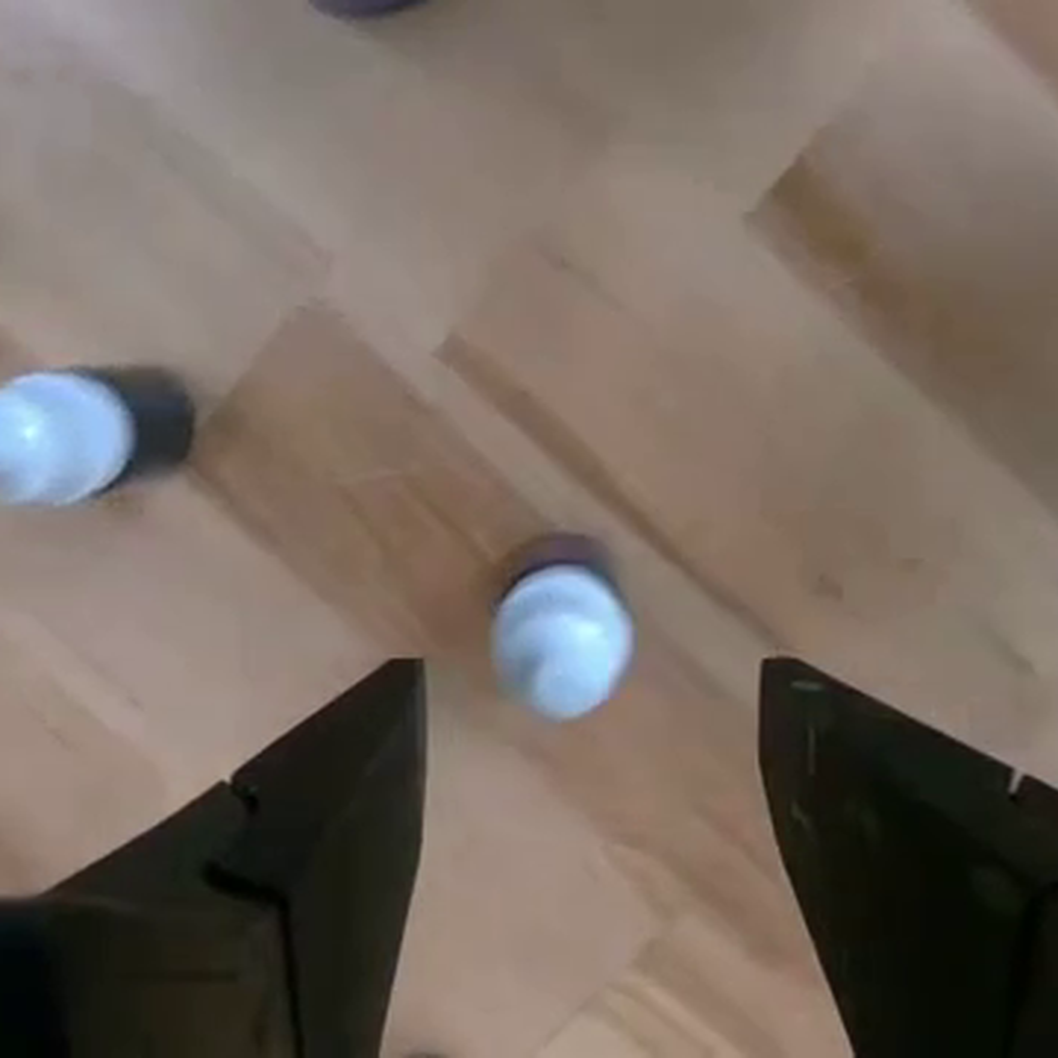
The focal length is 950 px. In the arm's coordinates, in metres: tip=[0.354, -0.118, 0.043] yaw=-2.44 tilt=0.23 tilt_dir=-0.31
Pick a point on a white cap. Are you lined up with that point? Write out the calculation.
White cap: pixel (565, 627)
Going straight down, the gripper lands at: (605, 682)
Error right in the picture ~ -0.005 m
Error up in the picture ~ 0.005 m
Picture right, in the arm's axes = (cos(yaw), sin(yaw)) = (cos(-2.44), sin(-2.44)) = (-0.764, -0.645)
Picture up, in the arm's axes = (-sin(yaw), cos(yaw)) = (0.645, -0.764)
Move = error right * picture right + error up * picture up = -0.005 * (-0.764, -0.645) + 0.005 * (0.645, -0.764) = (0.007, -0.001) m
Goal = tip + move = (0.354, -0.118) + (0.007, -0.001) = (0.361, -0.119) m
Length of the move = sqrt(0.007**2 + (-0.001)**2) = 0.007 m
Lined up (within 0.02 m)? 0.007 < 0.02, so yes
